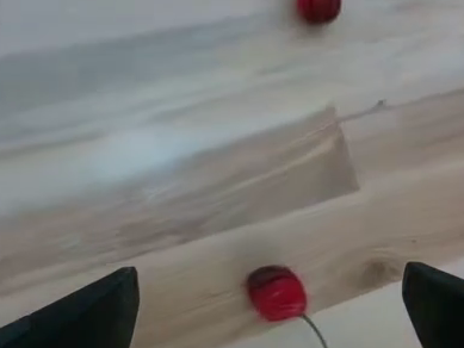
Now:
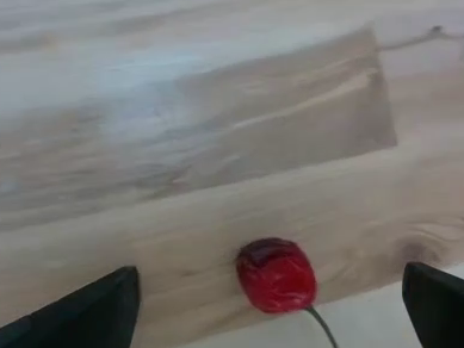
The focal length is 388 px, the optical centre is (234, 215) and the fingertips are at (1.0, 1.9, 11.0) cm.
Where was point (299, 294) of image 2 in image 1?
[294, 305]
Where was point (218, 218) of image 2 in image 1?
[231, 253]
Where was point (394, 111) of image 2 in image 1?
[355, 165]
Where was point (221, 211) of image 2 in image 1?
[233, 248]
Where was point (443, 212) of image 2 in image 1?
[397, 237]
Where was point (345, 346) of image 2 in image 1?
[330, 342]
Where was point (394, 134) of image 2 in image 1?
[356, 181]
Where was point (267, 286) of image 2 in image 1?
[270, 300]
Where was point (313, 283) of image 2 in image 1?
[304, 296]
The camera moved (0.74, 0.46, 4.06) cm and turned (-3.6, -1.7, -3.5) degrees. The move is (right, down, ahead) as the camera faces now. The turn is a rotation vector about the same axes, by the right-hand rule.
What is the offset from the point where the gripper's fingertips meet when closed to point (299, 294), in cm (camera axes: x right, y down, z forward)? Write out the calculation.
In image 1: (294, 305)
Lens distortion: small
Corrected for the turn = (294, 305) rotated by (3.6, 1.7, 3.5) degrees = (300, 284)
Parallax in y = 284 − 294 = -10 px
Pixels from centre = 284 − 215 = 69 px
Depth = (focal length × move down − pixels from centre × move ahead) / parallax = (388 × 0.46 − 69 × 4.06) / (-10) = (178.48 − 280.14) / (-10) = -101.66 / (-10) = 10.2 cm
Right of the camera = (x − centre x) × depth / focal length = (299 − 234) × 10.2 / 388 = 1.7 cm
Down from the camera = (y − centre y) × depth / focal length = (294 − 215) × 10.2 / 388 = 2.1 cm
Offset = (right, down, depth) − fingertips = (1.7, 2.1, 10.2) − (1.0, 1.9, 11.0) = (0.7, 0.2, -0.8) cm
Between the fingers? yes
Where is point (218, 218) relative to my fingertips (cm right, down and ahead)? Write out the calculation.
In image 1: (231, 253)
Lens distortion: small
Corrected for the turn = (231, 253) rotated by (3.6, 1.7, 3.5) degrees = (241, 229)
Parallax in x = 241 − 218 = 23 px
Pixels from centre = 241 − 234 = 7 px
Depth = (focal length × move right − pixels from centre × move ahead) / parallax = (388 × 0.74 − 7 × 4.06) / 23 = (287.12 − 28.42) / 23 = 258.7 / 23 = 11.2 cm
Right of the camera = (x − centre x) × depth / focal length = (218 − 234) × 11.2 / 388 = -0.5 cm
Down from the camera = (y − centre y) × depth / focal length = (218 − 215) × 11.2 / 388 = 0.1 cm
Offset = (right, down, depth) − fingertips = (-0.5, 0.1, 11.2) − (1.0, 1.9, 11.0) = (-1.5, -1.8, 0.2) cm
Between the fingers? maybe
